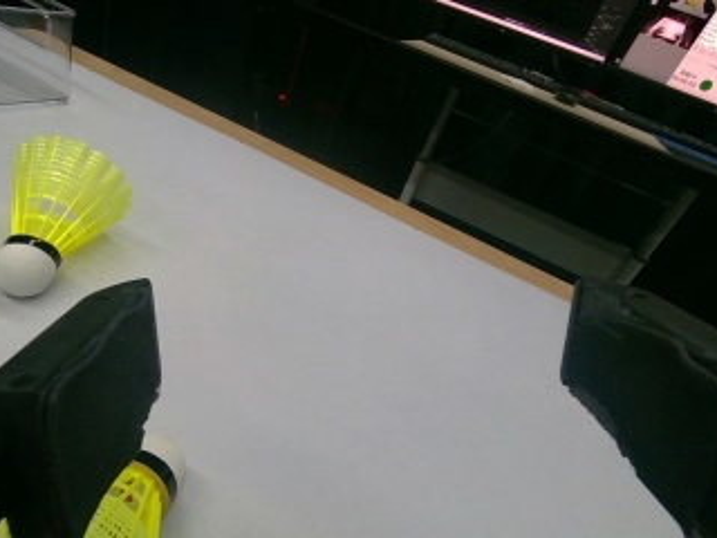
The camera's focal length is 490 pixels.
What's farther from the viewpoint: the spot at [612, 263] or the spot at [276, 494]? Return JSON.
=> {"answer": "spot at [612, 263]"}
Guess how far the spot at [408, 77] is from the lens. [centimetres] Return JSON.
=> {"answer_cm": 165.4}
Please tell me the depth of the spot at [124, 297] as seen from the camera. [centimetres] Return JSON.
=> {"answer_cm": 8.1}
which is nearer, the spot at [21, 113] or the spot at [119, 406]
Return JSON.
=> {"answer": "spot at [119, 406]"}
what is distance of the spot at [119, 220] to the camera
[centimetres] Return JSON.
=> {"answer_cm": 28.0}
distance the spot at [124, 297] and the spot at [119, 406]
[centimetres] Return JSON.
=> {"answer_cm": 1.9}
